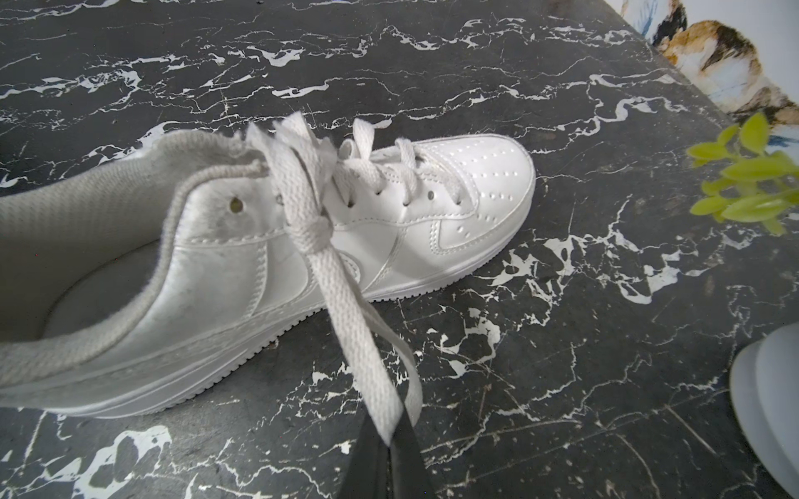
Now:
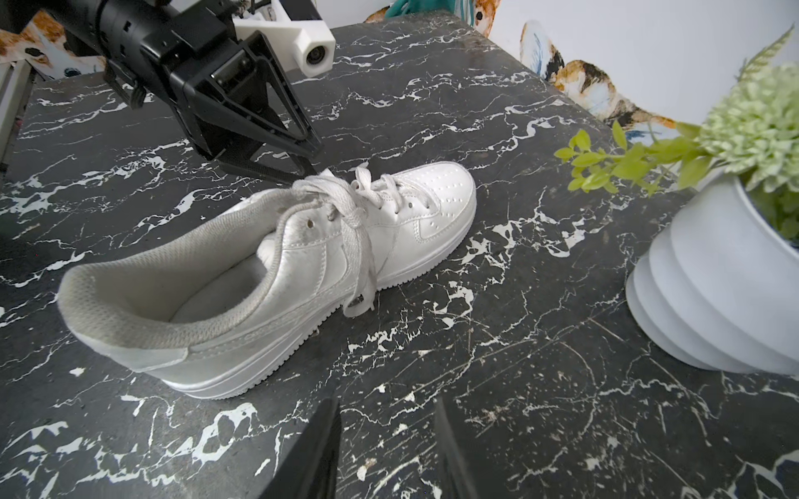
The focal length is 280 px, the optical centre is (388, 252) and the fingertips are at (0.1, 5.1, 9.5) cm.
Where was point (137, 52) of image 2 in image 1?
out of view
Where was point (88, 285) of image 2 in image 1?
out of view
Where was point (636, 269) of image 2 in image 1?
[763, 348]
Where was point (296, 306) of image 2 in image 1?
[214, 332]
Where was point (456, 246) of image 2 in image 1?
[489, 259]
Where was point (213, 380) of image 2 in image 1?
[96, 405]
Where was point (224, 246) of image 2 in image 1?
[127, 211]
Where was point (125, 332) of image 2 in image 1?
out of view
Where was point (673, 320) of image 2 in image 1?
out of view
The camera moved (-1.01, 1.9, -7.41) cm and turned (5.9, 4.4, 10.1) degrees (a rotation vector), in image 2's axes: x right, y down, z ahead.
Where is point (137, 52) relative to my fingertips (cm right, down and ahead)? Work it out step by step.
Match in image 1: out of view, so can't triangulate
Depth ≈ 18.4 cm
Right of the camera ≈ -16.5 cm
Down from the camera ≈ -12.3 cm
Offset = (right, down, depth) - fingertips = (-16.5, -12.3, 18.4) - (0.1, 5.1, 9.5) = (-16.6, -17.4, 8.9) cm
Would the fingertips close on that exact spot? no
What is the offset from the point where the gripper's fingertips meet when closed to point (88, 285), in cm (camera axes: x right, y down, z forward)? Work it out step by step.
Match in image 1: out of view, so can't triangulate
Depth ≈ 12.5 cm
Right of the camera = (x - centre x) * depth / focal length = (88 - 388) * 12.5 / 280 = -13.4 cm
Down from the camera = (y - centre y) * depth / focal length = (285 - 252) * 12.5 / 280 = 1.5 cm
Offset = (right, down, depth) - fingertips = (-13.4, 1.5, 12.5) - (0.1, 5.1, 9.5) = (-13.5, -3.6, 3.0) cm
Would the fingertips close on that exact spot? no
